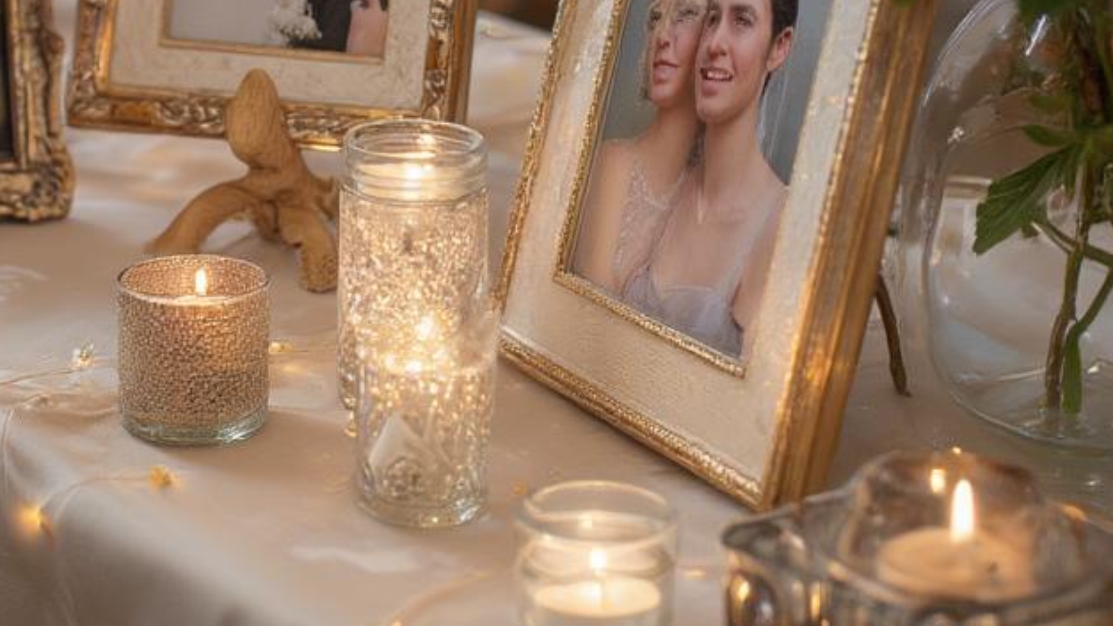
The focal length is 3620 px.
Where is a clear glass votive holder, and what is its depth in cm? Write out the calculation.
Pixel: (409, 233)
Edges: (351, 404), (434, 125)
Span in pixels = √((434 - 351)² + (404 - 125)²) = 291 px
True span ≈ 11.1 cm
Distance from the camera = focal length · true span / span in pixels = 3620 · 11.1 / 291 = 138.1 cm
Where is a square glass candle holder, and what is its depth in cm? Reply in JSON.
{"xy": [952, 603], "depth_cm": 116.0}
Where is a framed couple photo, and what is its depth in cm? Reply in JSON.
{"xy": [708, 152], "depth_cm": 138.9}
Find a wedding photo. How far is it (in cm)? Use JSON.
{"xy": [704, 107], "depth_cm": 139.6}
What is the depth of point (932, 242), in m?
1.384
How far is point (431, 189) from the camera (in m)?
1.381
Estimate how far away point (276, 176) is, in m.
1.598
